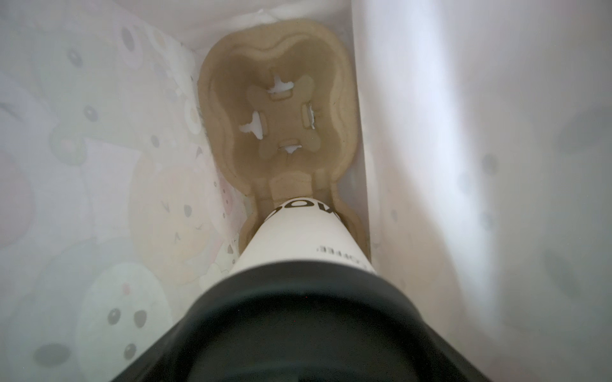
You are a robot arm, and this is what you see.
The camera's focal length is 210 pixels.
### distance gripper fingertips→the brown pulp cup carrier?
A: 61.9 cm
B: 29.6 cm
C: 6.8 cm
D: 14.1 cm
D

